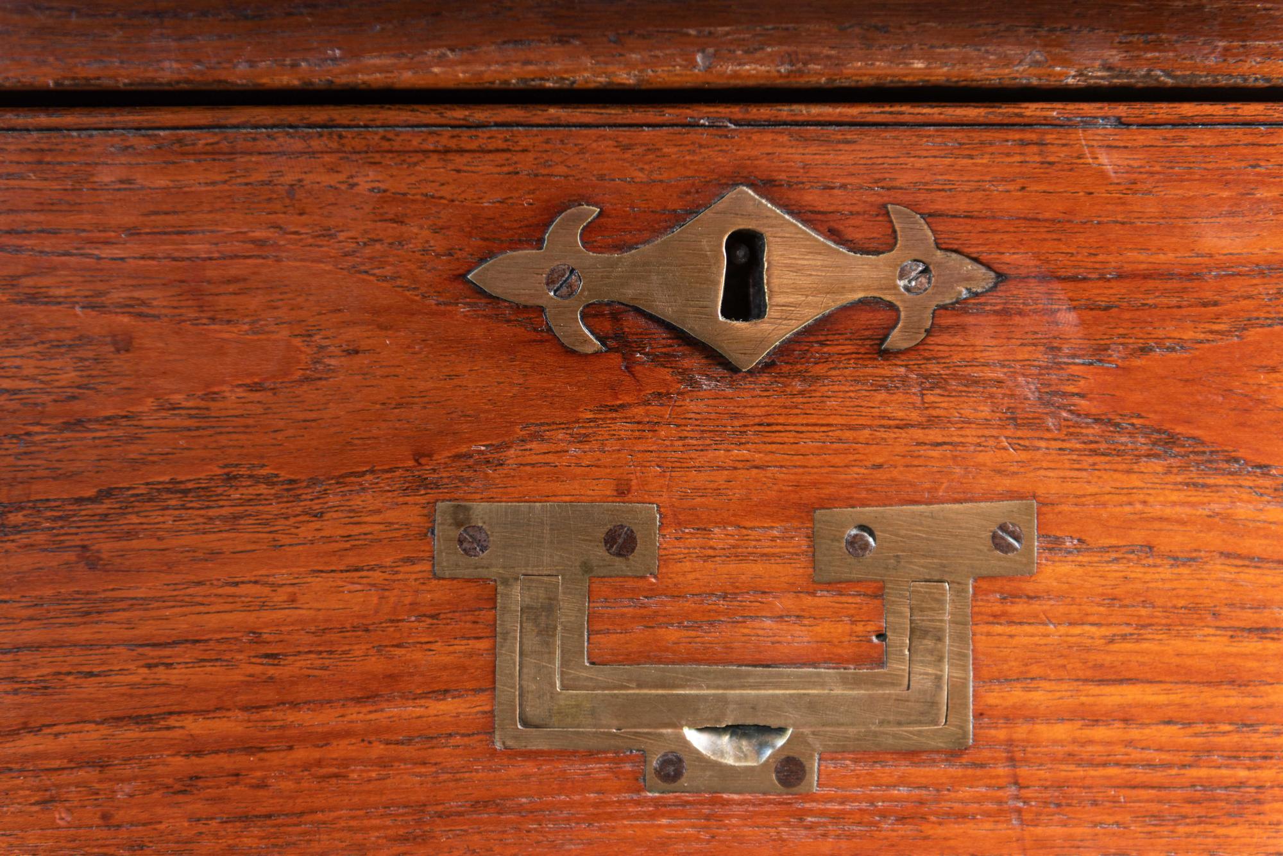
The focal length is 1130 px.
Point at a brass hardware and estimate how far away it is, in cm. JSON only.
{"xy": [732, 701], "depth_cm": 18.7}
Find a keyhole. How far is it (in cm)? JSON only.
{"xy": [744, 277], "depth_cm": 18.7}
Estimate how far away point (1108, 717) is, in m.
0.191
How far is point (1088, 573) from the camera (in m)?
0.189
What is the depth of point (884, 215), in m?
0.184
